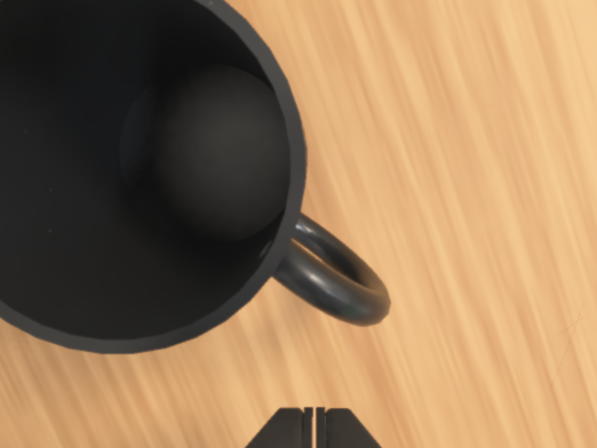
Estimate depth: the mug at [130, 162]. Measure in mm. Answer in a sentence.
In camera coordinates, the mug at [130, 162] has a depth of 207 mm.
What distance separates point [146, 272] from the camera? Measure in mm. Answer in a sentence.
The estimated depth of point [146, 272] from the camera is 158 mm.
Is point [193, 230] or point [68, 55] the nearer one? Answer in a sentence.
Out of point [193, 230] and point [68, 55], closest to the camera is point [68, 55].
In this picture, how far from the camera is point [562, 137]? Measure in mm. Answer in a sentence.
Measured from the camera, point [562, 137] is 206 mm away.
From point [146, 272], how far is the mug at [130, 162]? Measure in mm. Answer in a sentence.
The Euclidean distance from point [146, 272] to the mug at [130, 162] measures 65 mm.
